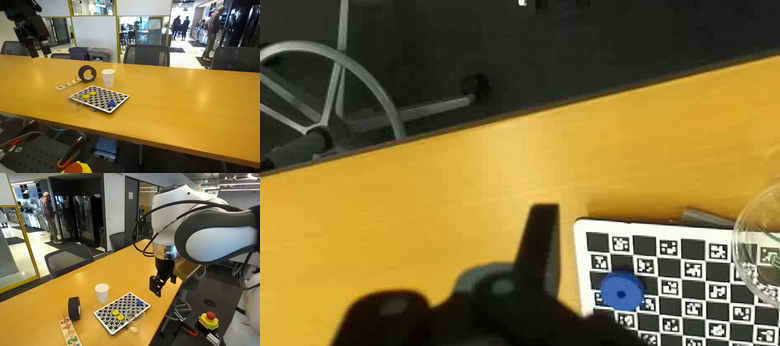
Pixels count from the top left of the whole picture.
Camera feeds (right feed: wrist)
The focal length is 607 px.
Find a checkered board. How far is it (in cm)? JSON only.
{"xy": [694, 304], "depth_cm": 51.4}
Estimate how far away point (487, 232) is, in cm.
56.3
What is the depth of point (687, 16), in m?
1.536
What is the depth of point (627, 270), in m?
0.517
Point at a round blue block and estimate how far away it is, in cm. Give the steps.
Pixel: (622, 292)
Endpoints: (600, 291), (644, 291)
Size in the image = 644 - 600 = 44 px
Actual size ~ 3.9 cm
Depth = focal length * actual size / size in the image = 607 * 3.9 / 44 = 53.8 cm
